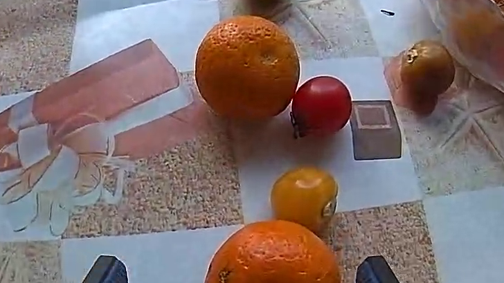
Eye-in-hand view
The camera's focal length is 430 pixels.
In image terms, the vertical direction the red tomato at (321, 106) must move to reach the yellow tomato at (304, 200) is down.
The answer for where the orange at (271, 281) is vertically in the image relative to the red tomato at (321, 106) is down.
